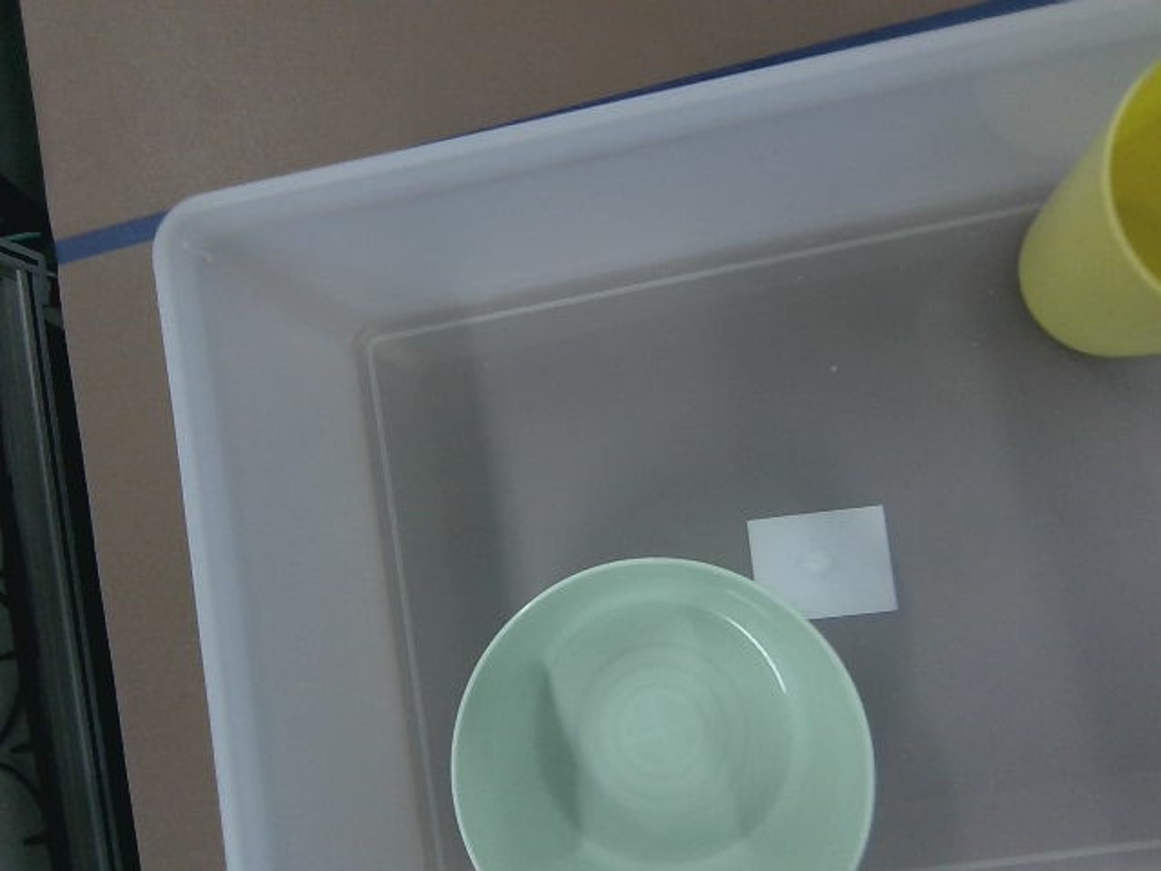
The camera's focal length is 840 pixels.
the yellow cup vs the white label farther	white label
the mint-green bowl distance to camera (m)	0.278
the white label width across (m)	0.044
